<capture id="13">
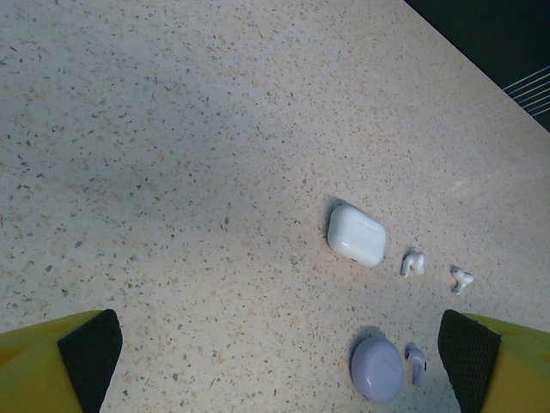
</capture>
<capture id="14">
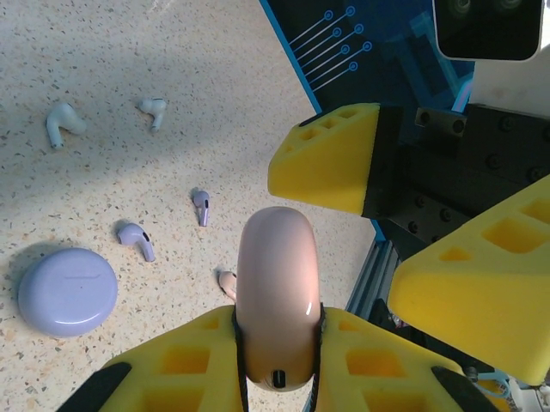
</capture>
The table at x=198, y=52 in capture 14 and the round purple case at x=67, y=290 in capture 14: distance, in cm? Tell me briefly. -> It's about 32.2cm.
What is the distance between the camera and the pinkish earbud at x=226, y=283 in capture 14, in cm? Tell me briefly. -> Roughly 29.2cm.
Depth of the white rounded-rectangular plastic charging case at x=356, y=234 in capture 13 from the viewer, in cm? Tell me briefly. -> About 28.4cm from the camera.
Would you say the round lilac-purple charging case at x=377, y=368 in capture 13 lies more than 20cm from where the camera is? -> Yes
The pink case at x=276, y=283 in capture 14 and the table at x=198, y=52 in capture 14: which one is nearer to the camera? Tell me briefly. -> The pink case, I think.
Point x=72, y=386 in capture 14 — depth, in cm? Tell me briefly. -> That's 18.1cm.
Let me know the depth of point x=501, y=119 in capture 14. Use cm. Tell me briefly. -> Maybe 12.7cm.
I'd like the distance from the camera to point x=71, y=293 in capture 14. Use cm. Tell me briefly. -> Roughly 17.8cm from the viewpoint.
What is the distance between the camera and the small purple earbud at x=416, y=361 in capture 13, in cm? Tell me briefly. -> 30.3cm or so.
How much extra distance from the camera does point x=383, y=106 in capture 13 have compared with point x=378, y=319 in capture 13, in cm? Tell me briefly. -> Estimated 8.7cm.
